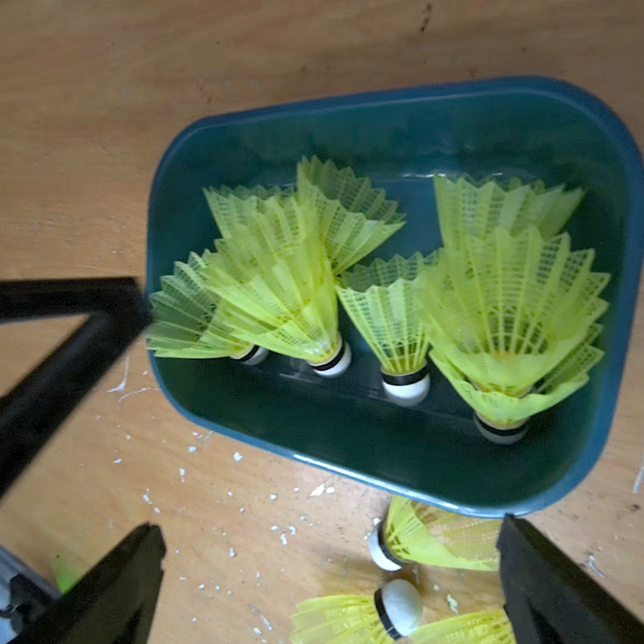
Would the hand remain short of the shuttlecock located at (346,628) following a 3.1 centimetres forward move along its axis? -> yes
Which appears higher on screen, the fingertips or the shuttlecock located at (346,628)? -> In the 2D image, the fingertips appear higher than the shuttlecock located at (346,628).
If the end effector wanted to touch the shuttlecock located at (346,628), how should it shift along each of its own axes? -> It's 1.6 centimetres right, 16.5 centimetres down and 6.5 centimetres forward.
